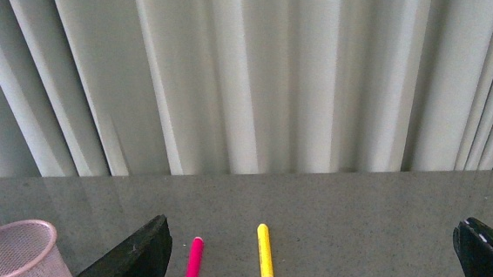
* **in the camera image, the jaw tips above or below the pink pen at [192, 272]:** above
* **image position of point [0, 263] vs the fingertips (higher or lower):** lower
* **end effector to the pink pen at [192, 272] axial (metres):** 0.23
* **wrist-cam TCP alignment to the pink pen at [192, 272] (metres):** 0.12 left, 0.29 down
